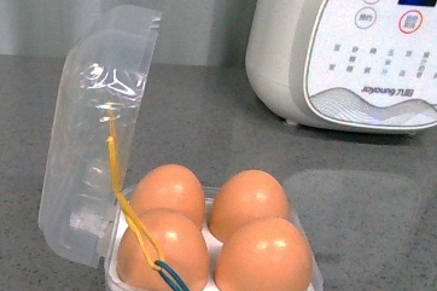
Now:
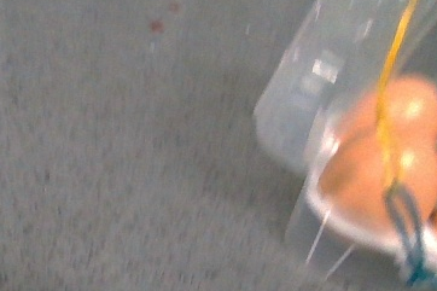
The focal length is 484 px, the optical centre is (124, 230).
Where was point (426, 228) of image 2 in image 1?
[208, 284]
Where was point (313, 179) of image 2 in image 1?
[111, 266]
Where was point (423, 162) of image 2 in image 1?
[186, 231]
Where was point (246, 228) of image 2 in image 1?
out of view
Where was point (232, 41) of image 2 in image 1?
[43, 153]
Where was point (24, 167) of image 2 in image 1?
out of view
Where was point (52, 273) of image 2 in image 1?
out of view
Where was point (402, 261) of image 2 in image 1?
out of view
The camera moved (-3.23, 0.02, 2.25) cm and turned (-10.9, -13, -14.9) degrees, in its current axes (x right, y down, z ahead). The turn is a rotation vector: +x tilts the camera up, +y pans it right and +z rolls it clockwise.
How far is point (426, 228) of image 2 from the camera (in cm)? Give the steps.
Same point in image 1: (208, 284)
Lens distortion: small
With the camera's turn undone = (208, 284) rotated by (10.9, 13, 14.9) degrees = (320, 229)
Disparity in x = 320 − 426 = -106 px
Pixels from centre = 320 − 124 = 196 px
Depth = (focal length × move right − pixels from centre × move ahead) ÷ disparity = (484 × (-3.23) − 196 × 2.25) ÷ (-106) = (-1563.32 − 441) ÷ (-106) = -2004.32 ÷ (-106) = 18.9 cm
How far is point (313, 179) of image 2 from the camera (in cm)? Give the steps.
Same point in image 1: (111, 266)
Lens distortion: small
With the camera's turn undone = (111, 266) rotated by (10.9, 13, 14.9) degrees = (224, 184)
Disparity in x = 224 − 313 = -89 px
Pixels from centre = 224 − 124 = 100 px
Depth = (focal length × move right − pixels from centre × move ahead) ÷ disparity = (484 × (-3.23) − 100 × 2.25) ÷ (-89) = (-1563.32 − 225) ÷ (-89) = -1788.32 ÷ (-89) = 20.1 cm
